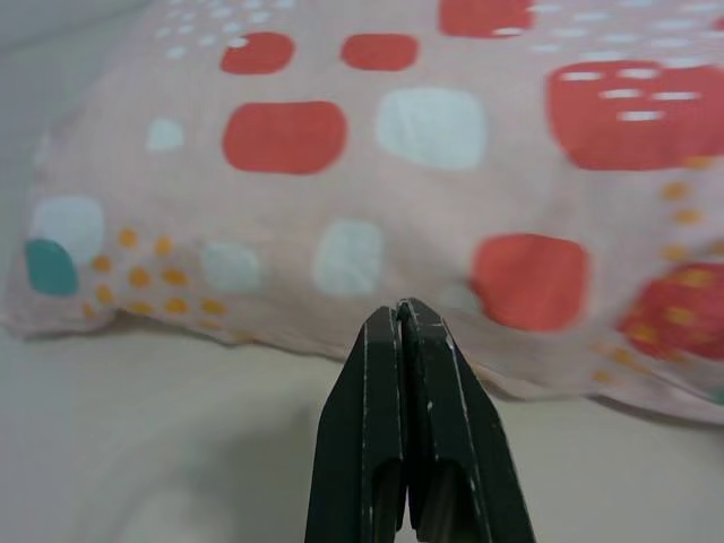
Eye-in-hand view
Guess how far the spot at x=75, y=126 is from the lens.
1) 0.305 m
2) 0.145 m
1)
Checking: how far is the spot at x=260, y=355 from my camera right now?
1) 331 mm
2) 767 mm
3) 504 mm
1)
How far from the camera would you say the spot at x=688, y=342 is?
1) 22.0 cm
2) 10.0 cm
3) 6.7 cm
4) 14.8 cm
1)
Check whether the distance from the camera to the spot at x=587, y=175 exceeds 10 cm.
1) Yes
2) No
1)
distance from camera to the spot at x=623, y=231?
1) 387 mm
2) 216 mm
2)
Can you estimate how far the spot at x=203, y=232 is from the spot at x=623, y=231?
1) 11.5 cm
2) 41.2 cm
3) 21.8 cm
3)
